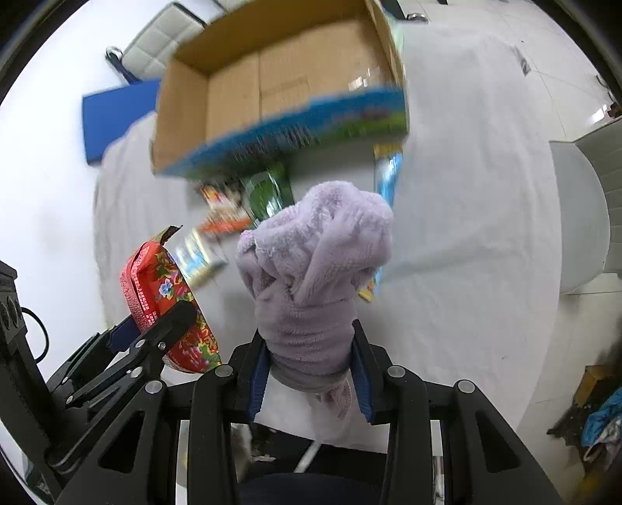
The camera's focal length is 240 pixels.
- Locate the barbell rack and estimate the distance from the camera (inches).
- This image doesn't seem to have a barbell rack in it.
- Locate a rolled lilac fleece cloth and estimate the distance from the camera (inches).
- (315, 272), 3.1 inches
